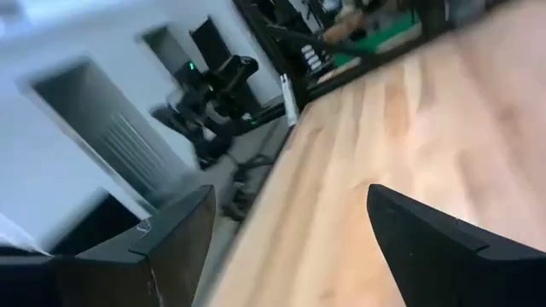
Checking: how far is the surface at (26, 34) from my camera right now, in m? 2.827 metres
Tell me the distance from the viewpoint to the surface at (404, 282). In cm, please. 8.5 centimetres
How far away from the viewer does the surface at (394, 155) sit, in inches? 15.0 inches
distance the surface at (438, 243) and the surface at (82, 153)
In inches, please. 136.4 inches
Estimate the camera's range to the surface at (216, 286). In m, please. 0.387 metres
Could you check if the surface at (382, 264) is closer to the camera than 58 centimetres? yes
